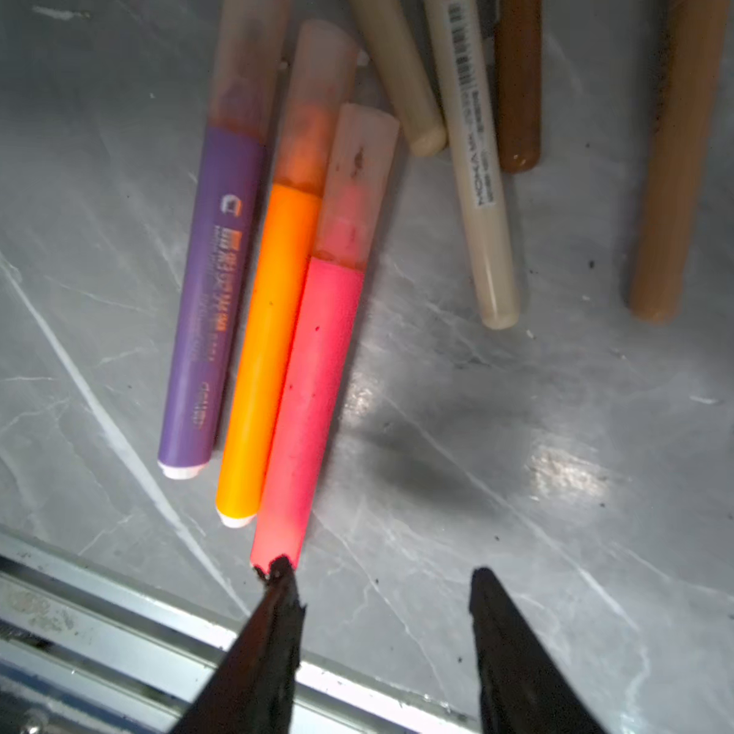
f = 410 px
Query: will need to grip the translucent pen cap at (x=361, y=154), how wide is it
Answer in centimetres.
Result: 1.5 cm
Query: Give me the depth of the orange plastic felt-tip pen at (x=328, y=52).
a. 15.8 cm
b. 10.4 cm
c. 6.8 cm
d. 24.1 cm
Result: b
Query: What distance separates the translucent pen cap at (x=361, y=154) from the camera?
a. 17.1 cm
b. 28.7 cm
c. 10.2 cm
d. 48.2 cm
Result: c
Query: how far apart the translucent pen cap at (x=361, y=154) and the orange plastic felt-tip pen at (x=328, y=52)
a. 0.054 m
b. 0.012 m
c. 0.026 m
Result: c
